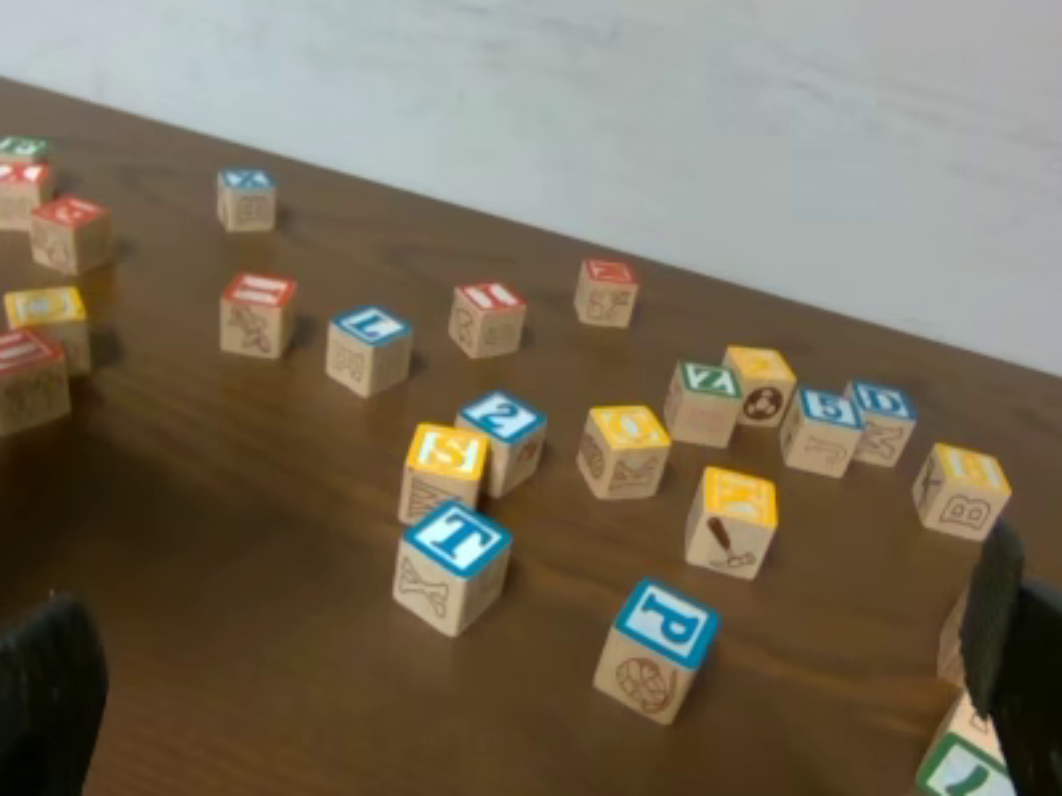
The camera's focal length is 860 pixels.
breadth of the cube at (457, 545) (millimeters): 41
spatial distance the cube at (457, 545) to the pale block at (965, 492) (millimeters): 251
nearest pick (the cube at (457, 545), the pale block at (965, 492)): cube
